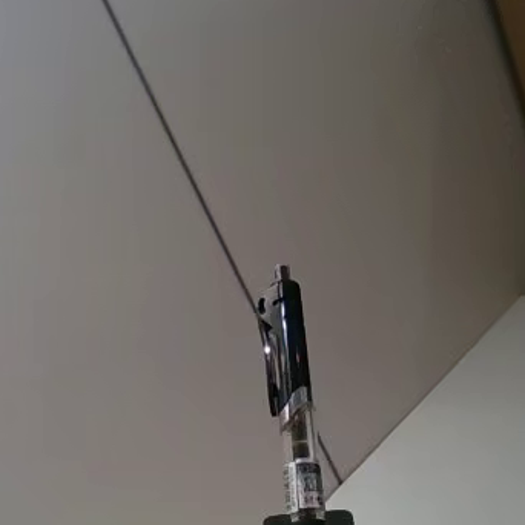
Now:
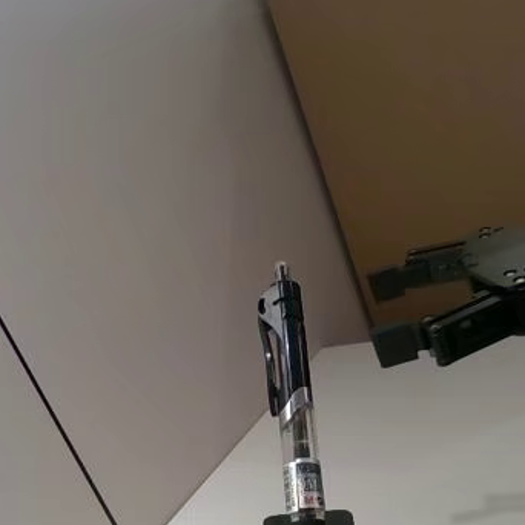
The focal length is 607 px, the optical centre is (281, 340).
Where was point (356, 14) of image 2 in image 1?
out of view
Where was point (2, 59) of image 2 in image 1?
[236, 34]
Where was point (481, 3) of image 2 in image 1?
out of view
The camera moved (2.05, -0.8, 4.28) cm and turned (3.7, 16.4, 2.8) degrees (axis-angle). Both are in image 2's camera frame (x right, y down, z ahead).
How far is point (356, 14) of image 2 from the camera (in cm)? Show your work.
Match in image 1: out of view, so can't triangulate
Depth by eye ≈ 78.1 cm
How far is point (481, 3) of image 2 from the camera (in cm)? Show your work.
Match in image 1: out of view, so can't triangulate
Depth by eye ≈ 70.2 cm
